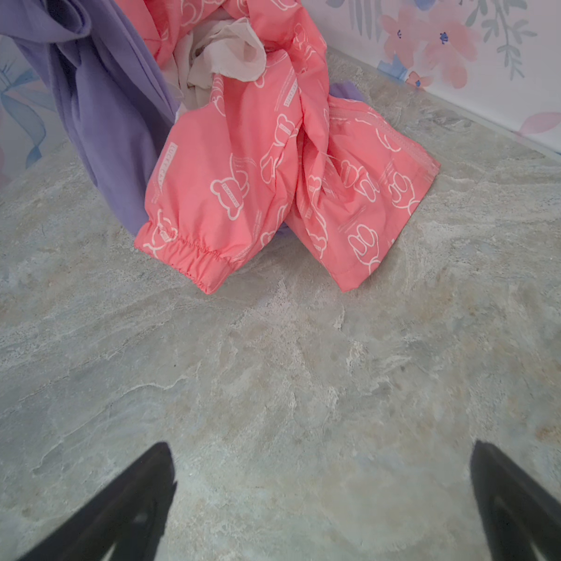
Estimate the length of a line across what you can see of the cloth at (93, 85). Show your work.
Actual size ≈ 8.3 cm
Edges: (58, 112), (146, 48)
Apparent size = √((146 - 58)² + (112 - 48)²) = 109 px
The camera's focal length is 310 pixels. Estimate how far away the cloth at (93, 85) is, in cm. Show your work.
Depth = focal length · actual size / apparent size = 310 · 8.3 / 109 = 23.6 cm
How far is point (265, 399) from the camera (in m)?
0.321
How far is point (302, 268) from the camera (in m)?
0.371
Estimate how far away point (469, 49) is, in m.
0.402
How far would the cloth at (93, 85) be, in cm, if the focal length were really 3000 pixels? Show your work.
Depth = focal length · actual size / apparent size = 3000 · 8.3 / 109 = 228.4 cm
